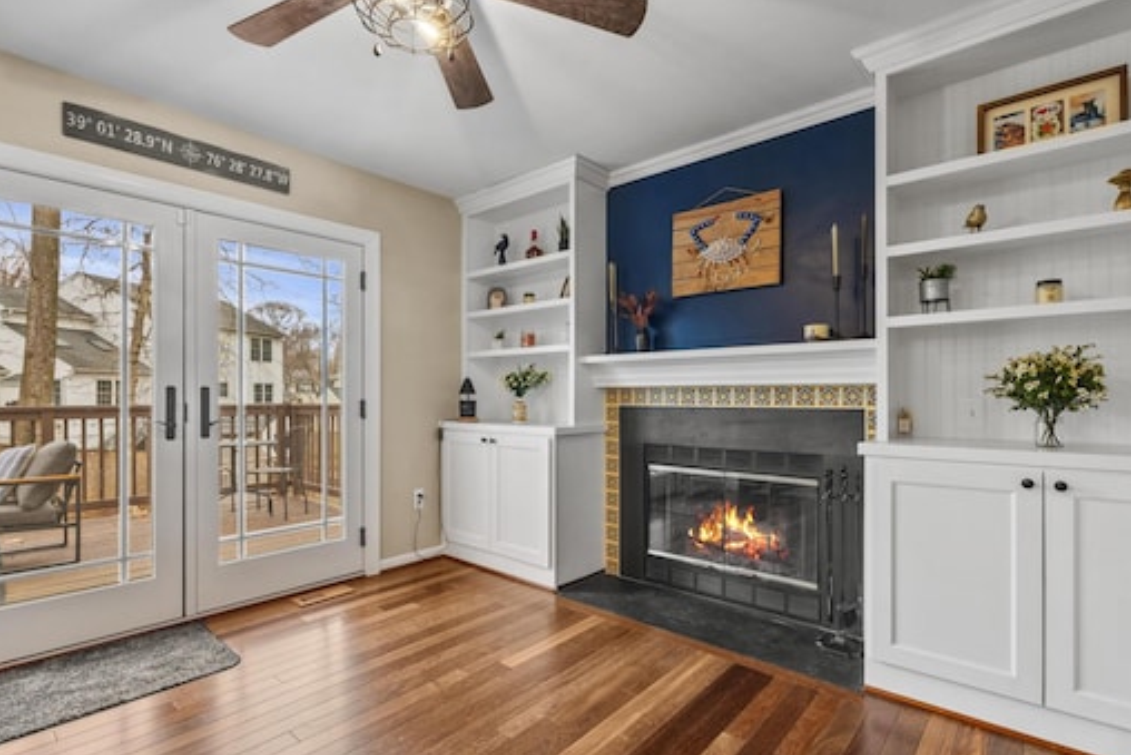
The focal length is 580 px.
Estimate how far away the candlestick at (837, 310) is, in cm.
282.8
